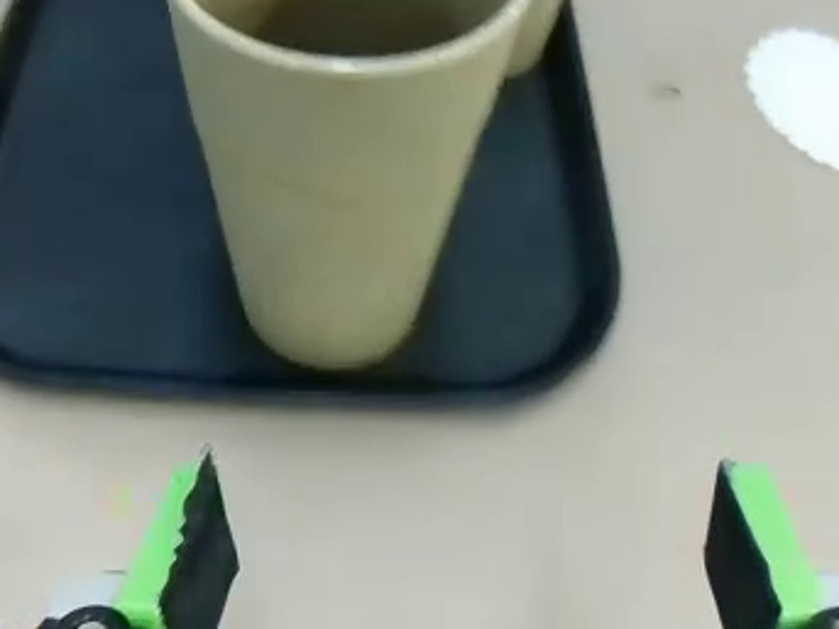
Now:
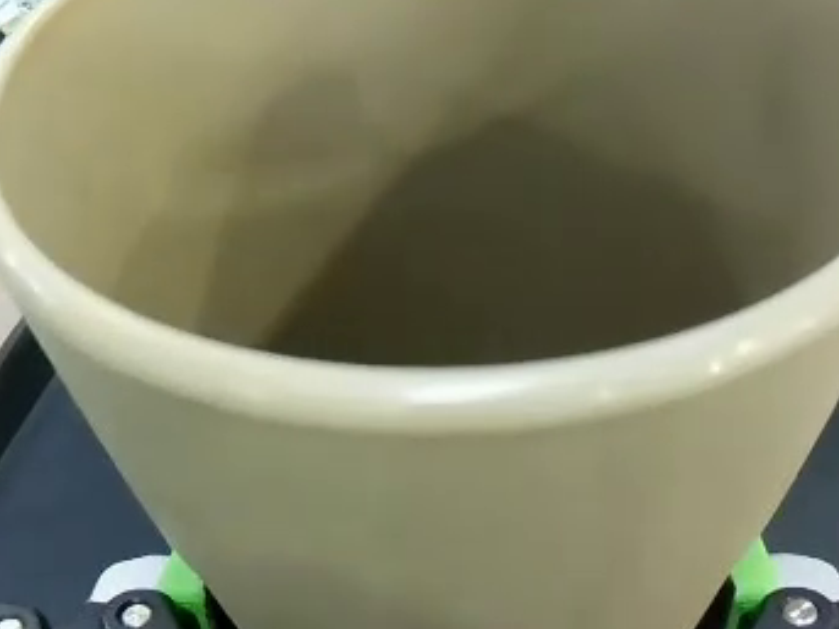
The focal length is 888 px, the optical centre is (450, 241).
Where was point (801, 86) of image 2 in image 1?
out of view
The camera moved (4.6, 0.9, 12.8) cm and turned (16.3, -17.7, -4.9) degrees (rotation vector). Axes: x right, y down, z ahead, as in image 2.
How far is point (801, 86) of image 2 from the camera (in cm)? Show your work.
Same point in image 1: out of view, so can't triangulate
Estimated depth ≈ 8.7 cm
